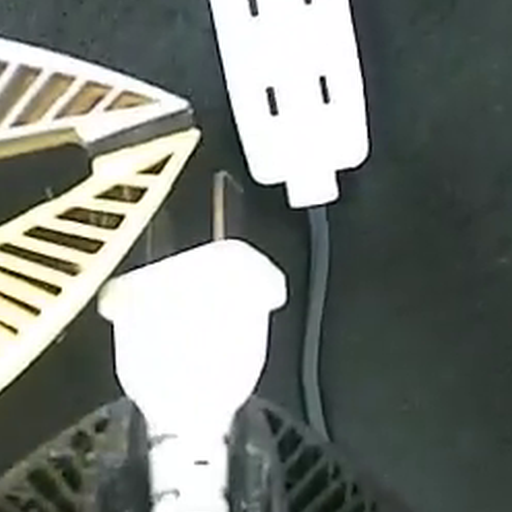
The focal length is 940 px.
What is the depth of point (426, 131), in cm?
23.1
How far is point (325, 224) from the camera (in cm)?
23.7
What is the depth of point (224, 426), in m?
0.128
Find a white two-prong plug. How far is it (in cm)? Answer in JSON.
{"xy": [190, 314], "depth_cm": 12.8}
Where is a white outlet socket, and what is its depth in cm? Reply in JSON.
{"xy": [292, 50], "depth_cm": 20.5}
